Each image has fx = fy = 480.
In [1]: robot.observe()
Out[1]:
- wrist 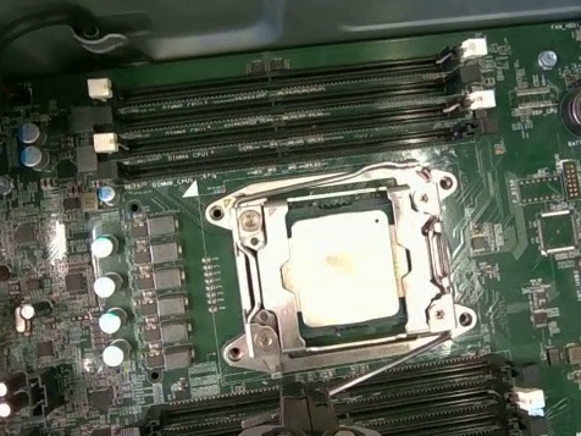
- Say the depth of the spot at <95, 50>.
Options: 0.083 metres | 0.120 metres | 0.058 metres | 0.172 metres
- 0.172 metres
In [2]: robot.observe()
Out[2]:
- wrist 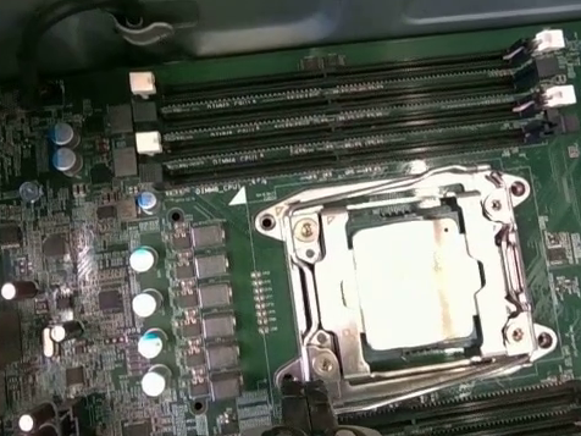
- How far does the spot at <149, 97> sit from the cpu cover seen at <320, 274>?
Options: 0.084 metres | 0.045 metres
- 0.084 metres
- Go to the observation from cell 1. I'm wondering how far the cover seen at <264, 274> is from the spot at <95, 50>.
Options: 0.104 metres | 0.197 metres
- 0.104 metres
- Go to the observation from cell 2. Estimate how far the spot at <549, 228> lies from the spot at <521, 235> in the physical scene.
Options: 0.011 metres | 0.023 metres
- 0.011 metres
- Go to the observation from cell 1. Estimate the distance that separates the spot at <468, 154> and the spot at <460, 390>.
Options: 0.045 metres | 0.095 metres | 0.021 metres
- 0.095 metres
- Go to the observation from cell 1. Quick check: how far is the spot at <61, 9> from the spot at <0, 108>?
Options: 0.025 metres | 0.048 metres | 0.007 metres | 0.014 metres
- 0.048 metres
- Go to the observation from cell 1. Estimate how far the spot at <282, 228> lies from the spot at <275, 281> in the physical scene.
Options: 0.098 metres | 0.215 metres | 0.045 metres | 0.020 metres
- 0.020 metres
